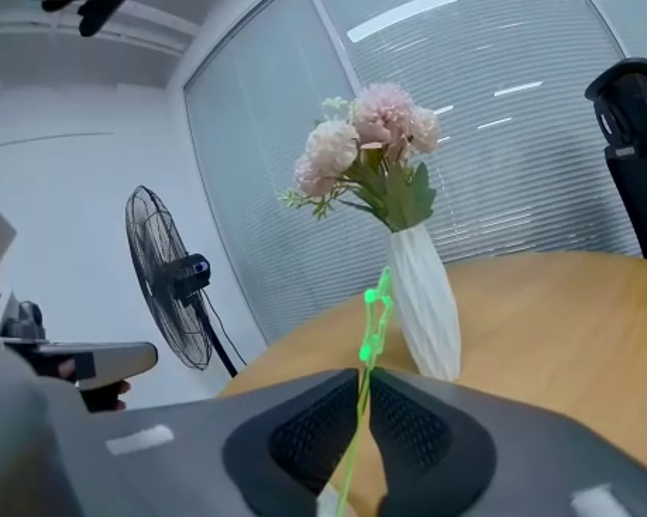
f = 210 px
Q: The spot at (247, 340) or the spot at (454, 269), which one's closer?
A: spot at (454, 269)
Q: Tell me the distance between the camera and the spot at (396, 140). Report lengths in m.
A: 0.160
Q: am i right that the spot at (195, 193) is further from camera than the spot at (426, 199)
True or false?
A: True
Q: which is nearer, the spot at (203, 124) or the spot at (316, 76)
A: spot at (316, 76)
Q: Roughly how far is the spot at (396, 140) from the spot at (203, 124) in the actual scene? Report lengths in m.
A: 1.576
